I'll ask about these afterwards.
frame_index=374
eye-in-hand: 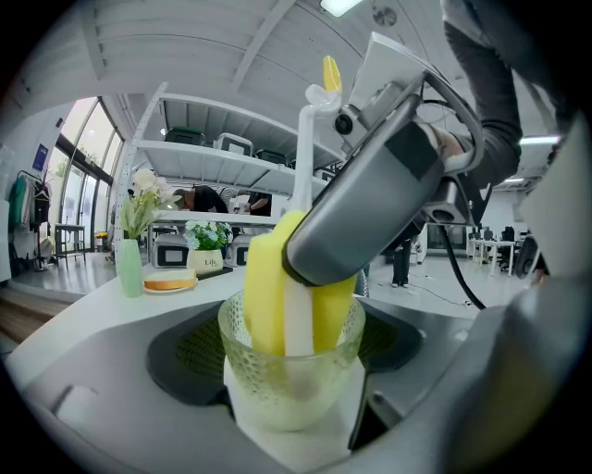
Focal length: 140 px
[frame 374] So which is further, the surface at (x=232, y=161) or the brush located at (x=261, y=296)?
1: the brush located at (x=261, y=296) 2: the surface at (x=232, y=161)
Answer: 2
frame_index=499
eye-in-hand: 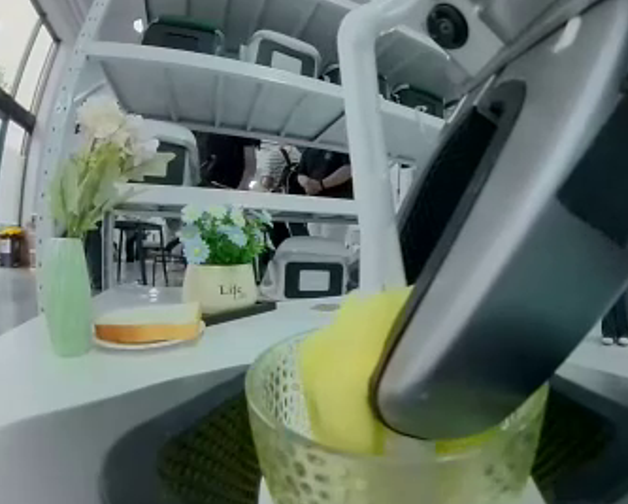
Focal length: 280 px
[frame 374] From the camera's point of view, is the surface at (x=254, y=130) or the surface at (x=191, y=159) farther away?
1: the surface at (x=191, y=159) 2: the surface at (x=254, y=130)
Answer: 2
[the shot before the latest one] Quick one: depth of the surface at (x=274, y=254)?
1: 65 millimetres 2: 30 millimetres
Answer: 1
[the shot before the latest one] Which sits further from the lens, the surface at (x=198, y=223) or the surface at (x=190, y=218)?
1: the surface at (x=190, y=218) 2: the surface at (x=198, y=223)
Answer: 1
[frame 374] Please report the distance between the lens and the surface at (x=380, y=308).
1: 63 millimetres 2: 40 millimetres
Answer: 1
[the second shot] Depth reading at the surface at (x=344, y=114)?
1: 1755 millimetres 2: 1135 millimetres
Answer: 2
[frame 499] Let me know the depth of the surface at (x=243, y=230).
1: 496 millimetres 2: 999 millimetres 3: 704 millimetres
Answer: 1
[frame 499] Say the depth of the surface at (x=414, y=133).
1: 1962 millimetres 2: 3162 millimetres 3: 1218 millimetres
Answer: 3
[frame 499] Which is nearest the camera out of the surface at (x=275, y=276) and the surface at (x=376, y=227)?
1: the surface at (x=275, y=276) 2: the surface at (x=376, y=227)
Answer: 2
